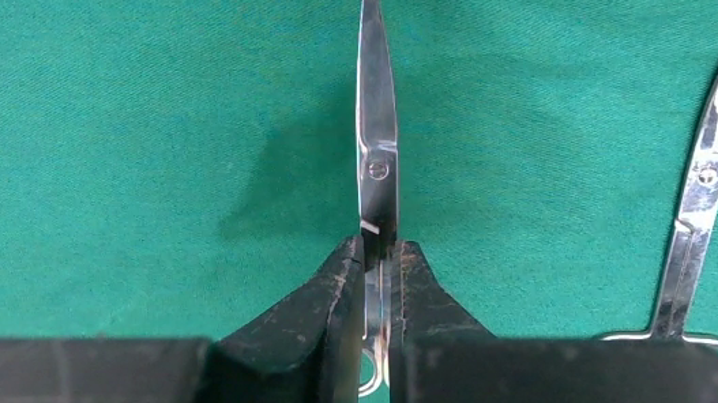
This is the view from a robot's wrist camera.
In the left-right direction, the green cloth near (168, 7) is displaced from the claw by 0.06 m to the left.
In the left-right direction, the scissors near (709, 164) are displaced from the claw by 0.09 m to the right.
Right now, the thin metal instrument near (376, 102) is 0.04 m from the gripper tips.
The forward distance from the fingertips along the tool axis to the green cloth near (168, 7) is 0.05 m.
